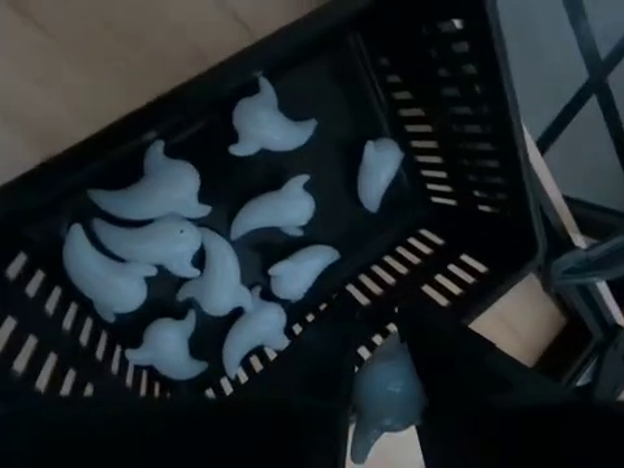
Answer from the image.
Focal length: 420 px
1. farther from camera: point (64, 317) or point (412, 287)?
point (412, 287)
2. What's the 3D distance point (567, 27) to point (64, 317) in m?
1.57
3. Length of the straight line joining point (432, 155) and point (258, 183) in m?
0.07
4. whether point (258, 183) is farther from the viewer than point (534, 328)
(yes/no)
no
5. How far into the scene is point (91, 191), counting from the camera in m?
0.13
